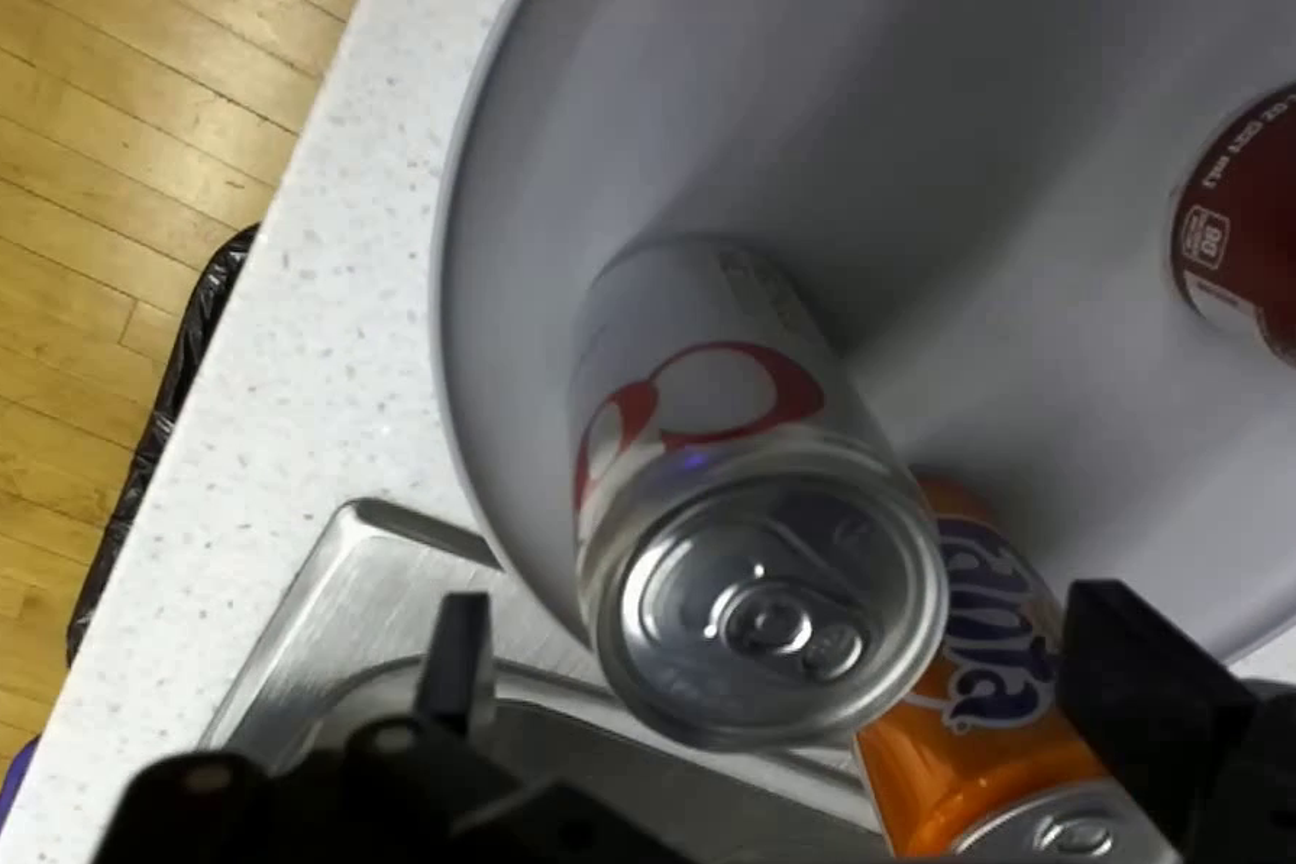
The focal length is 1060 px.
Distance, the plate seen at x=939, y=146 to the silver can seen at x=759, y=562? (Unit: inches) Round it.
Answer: ~5 inches
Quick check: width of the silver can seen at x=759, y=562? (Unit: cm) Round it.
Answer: ~5 centimetres
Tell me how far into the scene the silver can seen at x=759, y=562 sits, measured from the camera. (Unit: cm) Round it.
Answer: ~15 centimetres
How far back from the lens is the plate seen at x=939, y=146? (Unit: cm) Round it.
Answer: ~23 centimetres
